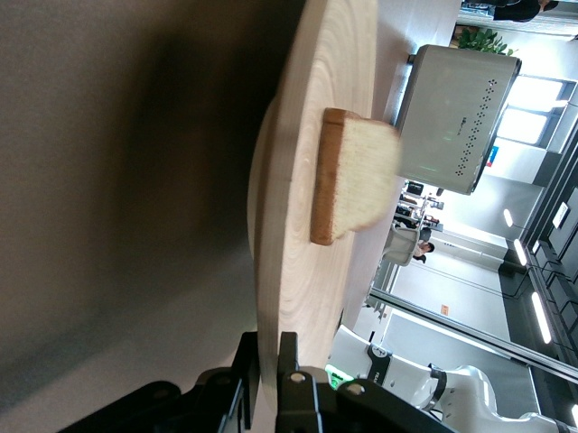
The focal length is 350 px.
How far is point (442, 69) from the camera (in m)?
0.59
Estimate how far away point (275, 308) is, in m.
0.13
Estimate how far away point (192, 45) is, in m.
0.15
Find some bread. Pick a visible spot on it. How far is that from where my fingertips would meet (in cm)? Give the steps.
Where the fingertips would meet: pixel (269, 352), depth ≈ 16.4 cm
Bread: pixel (348, 176), depth ≈ 21.0 cm
Ahead = object depth - fingertip depth = 21.0 - 16.4 = 4.6 cm
Right of the fingertips ≈ 4.4 cm
Down from the fingertips ≈ -8.9 cm
Straight-line distance = sqrt(ahead^2 + right^2 + down^2) = sqrt(4.6^2 + 4.4^2 + (-8.9)^2) = 10.9 cm
